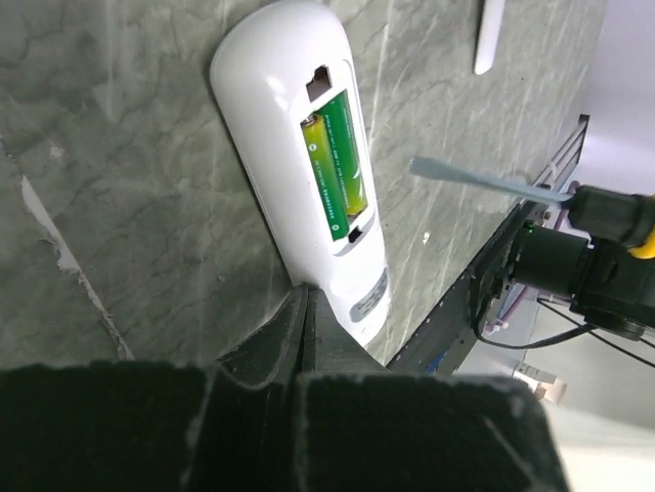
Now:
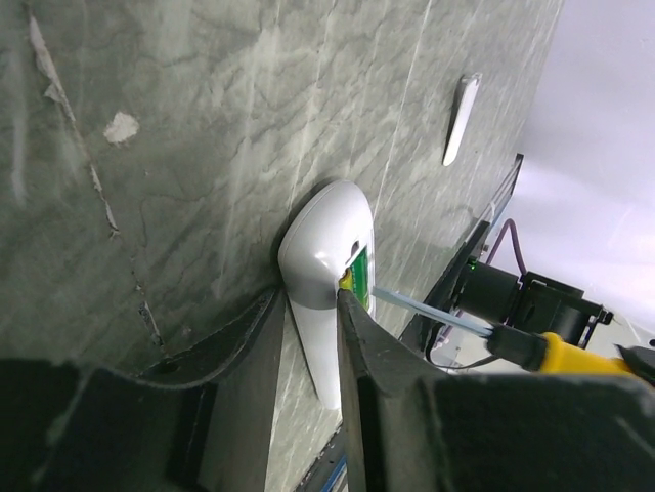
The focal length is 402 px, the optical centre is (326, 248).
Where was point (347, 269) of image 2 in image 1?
[315, 113]
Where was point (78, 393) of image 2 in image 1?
on the gripper
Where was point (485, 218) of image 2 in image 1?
[545, 181]
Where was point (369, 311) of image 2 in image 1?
[370, 212]
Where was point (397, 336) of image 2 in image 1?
[436, 300]
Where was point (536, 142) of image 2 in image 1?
[605, 98]
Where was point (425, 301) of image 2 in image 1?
[470, 266]
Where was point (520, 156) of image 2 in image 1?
[585, 117]
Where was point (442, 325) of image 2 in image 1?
[495, 296]
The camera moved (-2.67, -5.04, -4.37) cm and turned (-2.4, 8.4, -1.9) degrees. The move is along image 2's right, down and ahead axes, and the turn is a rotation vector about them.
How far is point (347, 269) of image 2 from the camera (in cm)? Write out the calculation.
Same point in image 1: (315, 113)
Lens distortion: small
With the camera's turn undone = (315, 113) rotated by (2.4, -8.4, 1.9) degrees = (260, 91)
Disparity in y = 91 - 269 = -178 px
Pixels from centre = 91 - 248 = -157 px
Depth = (focal length * move down - pixels from centre * move ahead) / disparity = (402 * (-5.04) - (-157) * (-4.37)) / (-178) = (-2026.08 - 686.09) / (-178) = -2712.17 / (-178) = 15.2 cm
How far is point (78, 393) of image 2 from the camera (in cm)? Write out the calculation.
Same point in image 1: it moves with the camera, so can't triangulate
Estimated depth: about 3.3 cm
